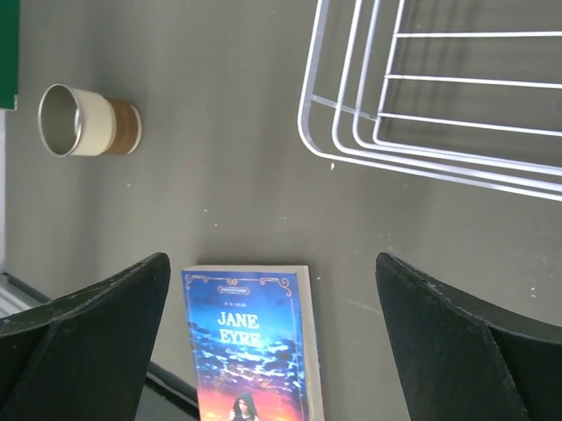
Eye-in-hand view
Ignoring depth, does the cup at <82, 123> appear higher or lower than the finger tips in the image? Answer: higher
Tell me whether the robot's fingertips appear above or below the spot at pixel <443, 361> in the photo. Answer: above
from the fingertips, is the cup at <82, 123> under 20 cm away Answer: no
